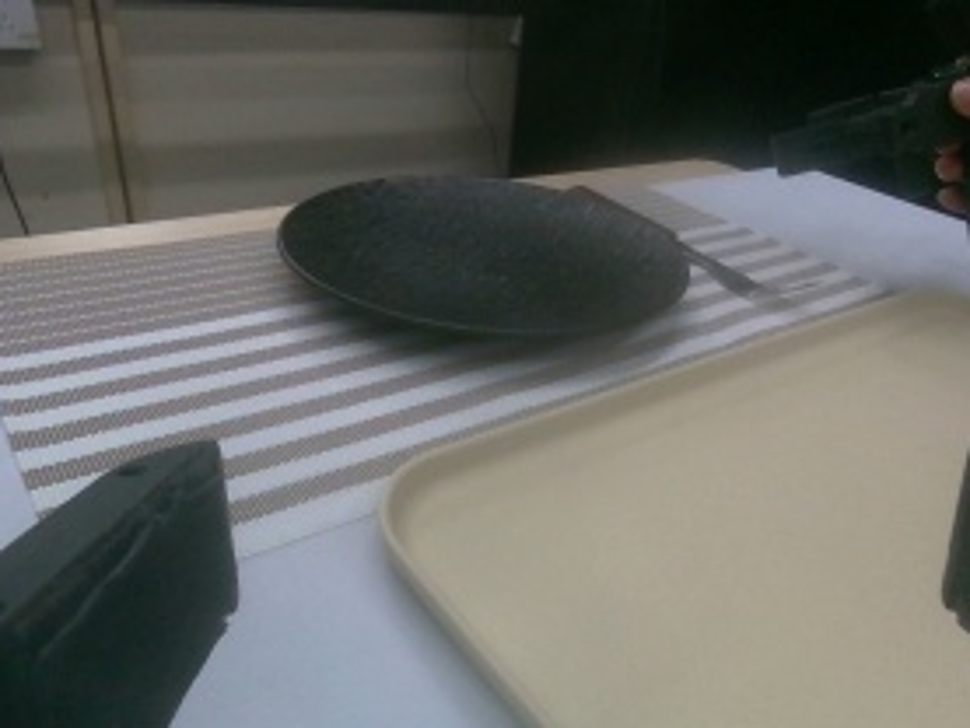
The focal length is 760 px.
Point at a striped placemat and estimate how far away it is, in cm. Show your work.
Location: (159, 344)
Edge pixels: (5, 424), (794, 324)
Span in pixels = √((794 - 5)² + (424 - 324)²) = 795 px
Physical span ≈ 35.6 cm
Depth = focal length × physical span / span in pixels = 760 × 35.6 / 795 = 34.0 cm
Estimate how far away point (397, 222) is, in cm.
43.1
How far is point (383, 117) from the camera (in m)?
1.66
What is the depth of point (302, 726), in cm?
18.0
